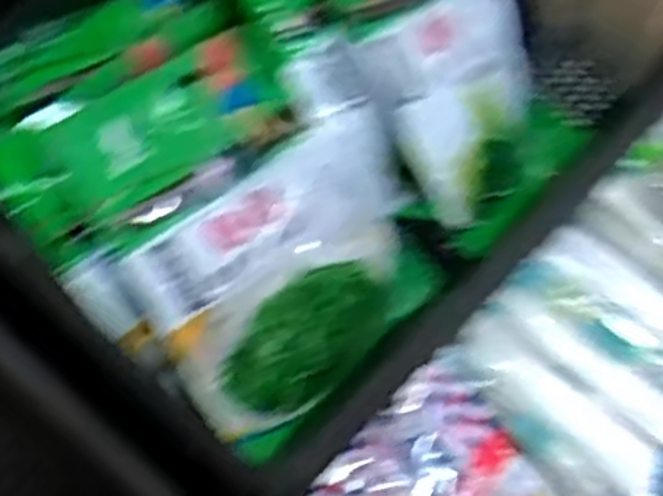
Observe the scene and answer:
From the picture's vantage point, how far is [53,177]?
21.52 inches

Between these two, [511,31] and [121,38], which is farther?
[511,31]

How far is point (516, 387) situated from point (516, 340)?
46mm

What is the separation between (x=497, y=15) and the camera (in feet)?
2.409

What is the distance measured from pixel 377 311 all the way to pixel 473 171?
114 mm

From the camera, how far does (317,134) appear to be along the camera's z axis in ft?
2.054

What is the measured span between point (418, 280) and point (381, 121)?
4.20 inches

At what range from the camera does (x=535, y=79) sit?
31.06 inches

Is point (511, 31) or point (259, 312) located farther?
point (511, 31)

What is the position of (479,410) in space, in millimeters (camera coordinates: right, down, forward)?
(119, 132, 792)

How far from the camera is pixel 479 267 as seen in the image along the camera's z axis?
0.667 meters

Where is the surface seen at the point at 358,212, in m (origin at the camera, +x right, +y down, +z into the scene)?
(0.017, -0.022, 0.643)

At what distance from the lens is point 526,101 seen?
76.4 cm

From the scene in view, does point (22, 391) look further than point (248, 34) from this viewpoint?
No

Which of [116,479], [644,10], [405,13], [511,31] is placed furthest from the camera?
[644,10]

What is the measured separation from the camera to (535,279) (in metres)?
0.893

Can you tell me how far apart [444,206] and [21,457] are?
0.328 metres

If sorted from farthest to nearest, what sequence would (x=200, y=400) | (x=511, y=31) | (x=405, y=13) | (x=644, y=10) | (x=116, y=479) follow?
1. (x=644, y=10)
2. (x=511, y=31)
3. (x=405, y=13)
4. (x=200, y=400)
5. (x=116, y=479)

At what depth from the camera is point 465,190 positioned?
0.660 m

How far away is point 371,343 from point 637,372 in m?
0.337

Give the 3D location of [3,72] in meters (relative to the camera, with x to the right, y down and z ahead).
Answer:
(-0.193, -0.103, 0.574)

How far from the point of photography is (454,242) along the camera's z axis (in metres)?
0.662

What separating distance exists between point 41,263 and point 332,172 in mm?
193
